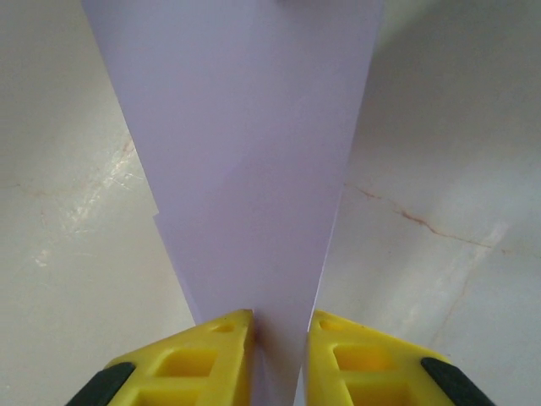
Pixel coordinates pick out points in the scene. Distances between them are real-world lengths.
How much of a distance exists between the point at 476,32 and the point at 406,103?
3.6 cm

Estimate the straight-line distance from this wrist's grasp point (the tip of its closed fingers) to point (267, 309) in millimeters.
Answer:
23

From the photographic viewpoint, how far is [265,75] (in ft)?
0.399

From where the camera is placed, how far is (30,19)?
0.441ft

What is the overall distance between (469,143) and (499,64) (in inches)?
1.19

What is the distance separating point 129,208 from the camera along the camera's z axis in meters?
0.126

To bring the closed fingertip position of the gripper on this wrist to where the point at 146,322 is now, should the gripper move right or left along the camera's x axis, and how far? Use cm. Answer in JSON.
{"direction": "left", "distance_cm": 4.8}

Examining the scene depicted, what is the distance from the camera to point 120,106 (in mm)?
128

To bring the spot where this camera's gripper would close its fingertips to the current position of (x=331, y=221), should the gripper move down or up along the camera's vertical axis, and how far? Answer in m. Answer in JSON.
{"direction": "up", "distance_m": 0.028}

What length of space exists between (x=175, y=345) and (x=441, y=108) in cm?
11.4

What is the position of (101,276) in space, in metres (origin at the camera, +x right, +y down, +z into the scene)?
(-0.065, 0.028, 0.126)

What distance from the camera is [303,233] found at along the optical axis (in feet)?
0.383

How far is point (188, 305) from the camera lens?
0.121 m

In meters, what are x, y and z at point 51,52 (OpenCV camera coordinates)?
(-0.089, -0.061, 0.133)

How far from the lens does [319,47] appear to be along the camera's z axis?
4.74 inches

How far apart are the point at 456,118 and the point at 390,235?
1.88 inches

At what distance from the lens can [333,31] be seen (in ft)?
0.395

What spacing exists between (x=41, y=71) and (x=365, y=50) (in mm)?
128

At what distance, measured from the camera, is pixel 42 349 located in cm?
12.6

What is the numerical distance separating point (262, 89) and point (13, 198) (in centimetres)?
10.7

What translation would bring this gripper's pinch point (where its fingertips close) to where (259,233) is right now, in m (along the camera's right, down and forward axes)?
(-0.006, -0.024, 0.024)

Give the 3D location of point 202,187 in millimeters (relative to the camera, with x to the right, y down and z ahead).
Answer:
(-25, -6, 121)
